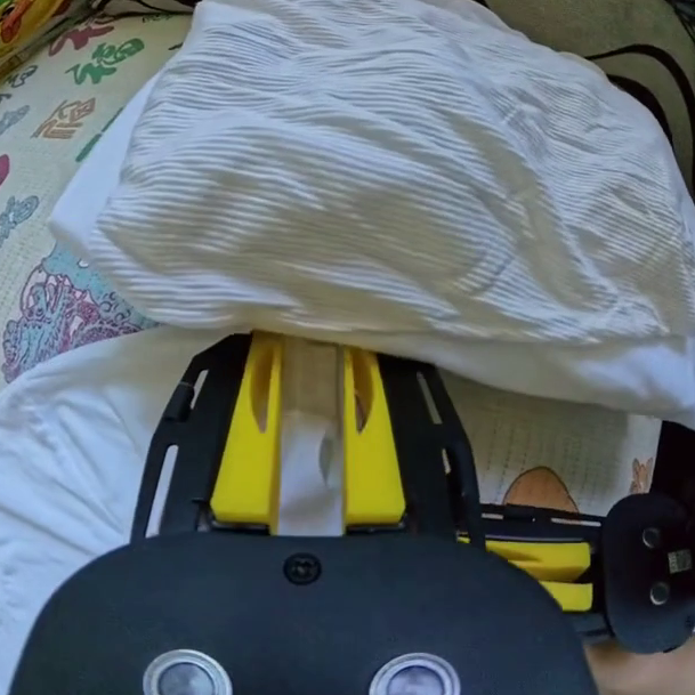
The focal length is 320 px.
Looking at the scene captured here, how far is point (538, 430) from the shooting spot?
184mm

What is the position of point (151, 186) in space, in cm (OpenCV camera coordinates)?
(-5.9, -4.8, 7.7)

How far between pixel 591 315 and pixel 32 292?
0.324 metres

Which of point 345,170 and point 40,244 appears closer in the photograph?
point 345,170

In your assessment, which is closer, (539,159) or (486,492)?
(539,159)

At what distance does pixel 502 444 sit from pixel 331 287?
150mm

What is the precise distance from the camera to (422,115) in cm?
8.0

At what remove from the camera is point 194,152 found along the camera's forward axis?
7.6cm

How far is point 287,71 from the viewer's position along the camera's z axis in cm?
7.9

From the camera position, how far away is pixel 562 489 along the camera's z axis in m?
0.180

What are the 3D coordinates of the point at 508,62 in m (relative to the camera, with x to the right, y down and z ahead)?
(0.073, -0.116, 0.091)

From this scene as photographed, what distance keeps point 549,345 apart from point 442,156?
0.083m

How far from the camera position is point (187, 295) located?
88 millimetres

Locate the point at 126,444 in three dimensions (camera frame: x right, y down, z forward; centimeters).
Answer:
(-12.2, 5.8, 14.8)

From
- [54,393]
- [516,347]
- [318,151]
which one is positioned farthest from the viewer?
[54,393]

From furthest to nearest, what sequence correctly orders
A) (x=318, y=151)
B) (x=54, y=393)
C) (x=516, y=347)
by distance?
(x=54, y=393)
(x=516, y=347)
(x=318, y=151)

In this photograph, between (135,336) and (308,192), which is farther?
(135,336)

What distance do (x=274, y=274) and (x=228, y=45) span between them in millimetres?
94

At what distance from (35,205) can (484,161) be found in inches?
12.36

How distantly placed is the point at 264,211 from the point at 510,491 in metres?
0.200

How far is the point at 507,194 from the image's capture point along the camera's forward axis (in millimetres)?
92

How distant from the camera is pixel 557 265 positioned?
0.341 ft

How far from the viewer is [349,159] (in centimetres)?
7.9
